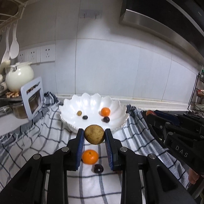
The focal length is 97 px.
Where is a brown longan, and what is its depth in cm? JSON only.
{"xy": [94, 134], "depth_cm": 11.4}
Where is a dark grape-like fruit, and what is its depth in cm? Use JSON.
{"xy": [98, 169], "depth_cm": 21.7}
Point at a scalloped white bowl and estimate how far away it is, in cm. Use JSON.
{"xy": [72, 108], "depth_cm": 44.8}
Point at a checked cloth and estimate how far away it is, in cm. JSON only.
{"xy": [40, 141], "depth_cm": 29.5}
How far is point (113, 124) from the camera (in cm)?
40.1
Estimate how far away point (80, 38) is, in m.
0.388
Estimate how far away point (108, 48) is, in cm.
42.0
